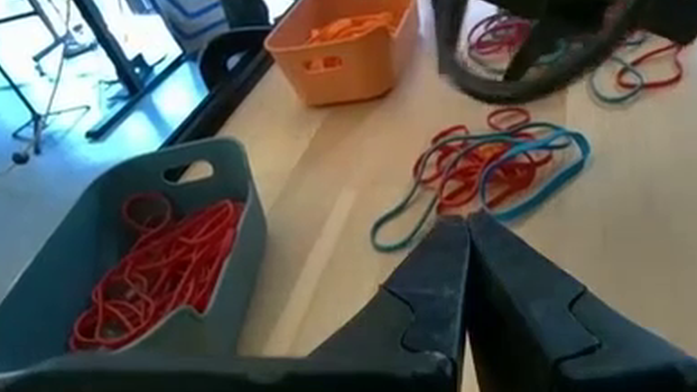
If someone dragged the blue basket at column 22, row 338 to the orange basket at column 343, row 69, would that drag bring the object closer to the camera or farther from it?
Farther
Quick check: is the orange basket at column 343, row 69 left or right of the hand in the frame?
Left
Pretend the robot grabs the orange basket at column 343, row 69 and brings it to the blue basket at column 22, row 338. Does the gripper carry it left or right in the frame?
Left
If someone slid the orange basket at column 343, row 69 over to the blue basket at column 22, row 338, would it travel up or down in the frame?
Down
